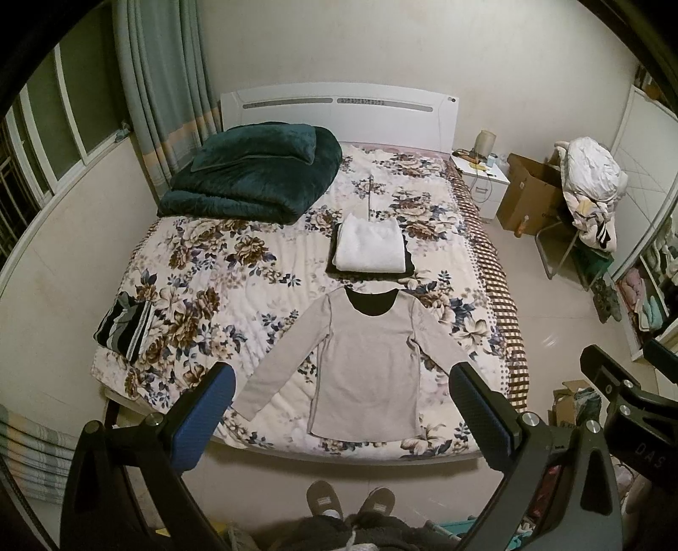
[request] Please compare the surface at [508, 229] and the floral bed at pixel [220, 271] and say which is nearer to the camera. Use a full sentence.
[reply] Measured from the camera, the closer of the surface at [508, 229] and the floral bed at pixel [220, 271] is the floral bed at pixel [220, 271].
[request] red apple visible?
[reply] no
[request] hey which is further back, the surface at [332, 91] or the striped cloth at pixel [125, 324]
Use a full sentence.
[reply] Measured from the camera, the farther of the surface at [332, 91] and the striped cloth at pixel [125, 324] is the surface at [332, 91].
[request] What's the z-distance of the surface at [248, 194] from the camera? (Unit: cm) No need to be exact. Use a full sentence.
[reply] The surface at [248, 194] lies at roughly 106 cm from the camera.
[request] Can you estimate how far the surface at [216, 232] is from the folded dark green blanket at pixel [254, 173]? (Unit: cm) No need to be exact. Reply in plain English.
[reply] Straight-line distance, the folded dark green blanket at pixel [254, 173] to the surface at [216, 232]: 33 cm.
